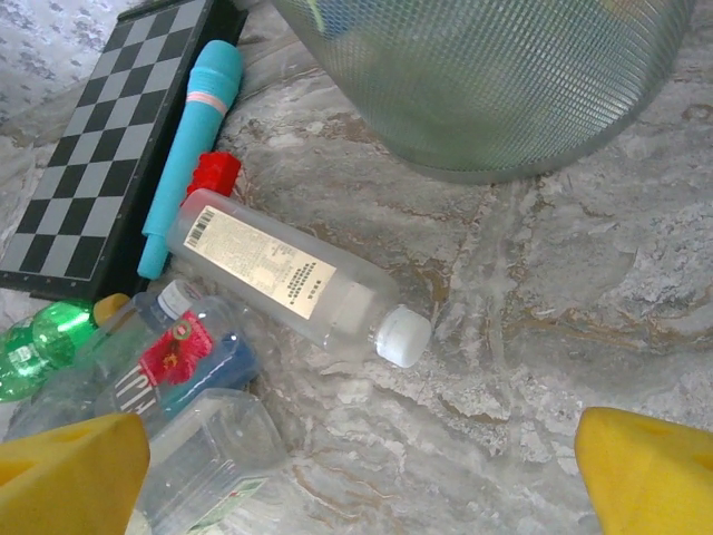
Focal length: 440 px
**Question:** If the picture were gradually cropped from its left side, which of the green bottle at column 40, row 344 or the labelled bottle at column 318, row 289 would survive longer?
**Answer:** The labelled bottle

**Question:** If this photo were flipped top-to-bottom, on which side would the green bottle at column 40, row 344 appear, right or left?
**Answer:** Left

